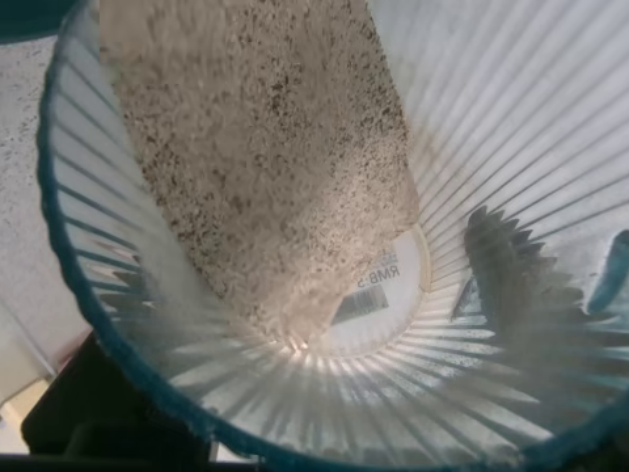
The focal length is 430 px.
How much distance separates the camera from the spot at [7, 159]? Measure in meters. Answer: Maybe 0.266 m.
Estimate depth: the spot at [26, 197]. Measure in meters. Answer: The depth is 0.320 m.
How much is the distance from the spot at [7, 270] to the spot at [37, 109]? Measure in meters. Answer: Best guess: 0.235 m.
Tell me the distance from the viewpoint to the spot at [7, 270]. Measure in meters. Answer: The depth is 0.405 m.
